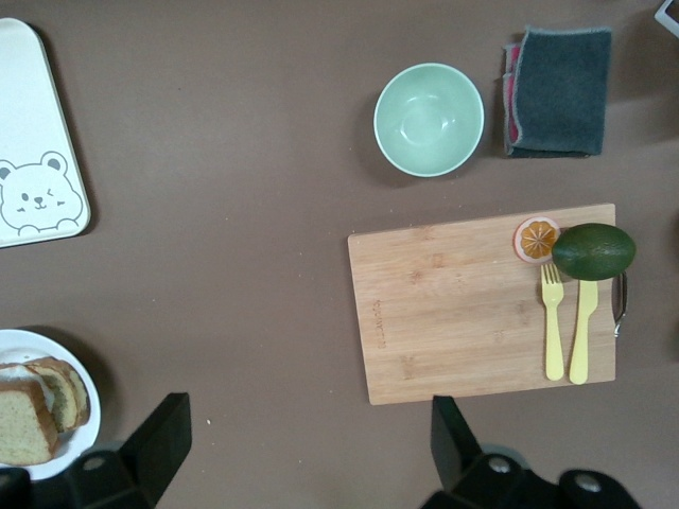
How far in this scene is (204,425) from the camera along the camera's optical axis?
23.73 inches

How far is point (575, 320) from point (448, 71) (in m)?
0.348

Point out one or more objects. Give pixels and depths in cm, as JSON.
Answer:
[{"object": "plate", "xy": [90, 403], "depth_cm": 57.9}]

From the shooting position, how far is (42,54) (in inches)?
19.77

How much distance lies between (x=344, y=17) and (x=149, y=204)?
33.9 centimetres

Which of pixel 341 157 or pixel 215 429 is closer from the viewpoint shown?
pixel 341 157

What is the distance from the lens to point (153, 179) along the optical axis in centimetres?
53.3

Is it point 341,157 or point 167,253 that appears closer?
point 341,157

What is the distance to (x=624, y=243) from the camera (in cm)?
44.7

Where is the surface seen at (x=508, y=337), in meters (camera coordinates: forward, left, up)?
(0.534, -0.217, -0.106)

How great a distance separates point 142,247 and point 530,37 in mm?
546

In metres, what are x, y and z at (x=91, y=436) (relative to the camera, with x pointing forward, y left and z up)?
(0.584, 0.360, -0.259)

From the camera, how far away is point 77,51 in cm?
50.5

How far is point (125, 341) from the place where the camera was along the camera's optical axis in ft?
1.915

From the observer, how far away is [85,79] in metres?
0.511

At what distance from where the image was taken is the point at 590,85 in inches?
18.35

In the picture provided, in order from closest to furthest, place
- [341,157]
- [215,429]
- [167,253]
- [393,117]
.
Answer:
[393,117]
[341,157]
[167,253]
[215,429]

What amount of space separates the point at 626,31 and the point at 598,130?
4.54 inches
